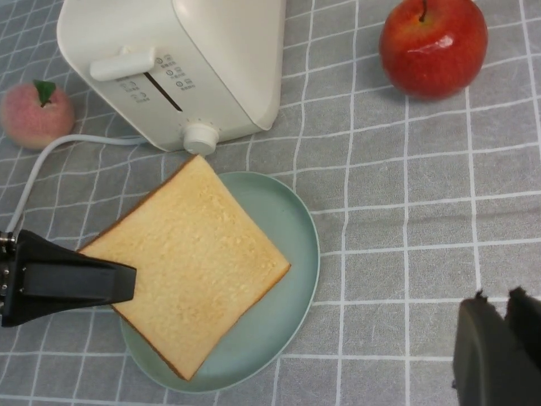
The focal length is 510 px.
The depth of the surface at x=114, y=342 is 46.4 cm.
The distance separating the surface at x=296, y=230 and the surface at x=353, y=52 is roughly 18.9 cm.
Along the camera's viewing axis, the surface at x=353, y=52 is 49.1 cm out.
Seen from the camera, the surface at x=7, y=71 lies at a depth of 78.4 cm.
The camera is separated from the surface at x=94, y=345 by 47.3 cm.
Seen from the camera, the surface at x=296, y=230 lies at a depth of 42.8 cm.
Comparing how far the surface at x=426, y=241 and the surface at x=97, y=323 are from the camera, the nearer is the surface at x=426, y=241.
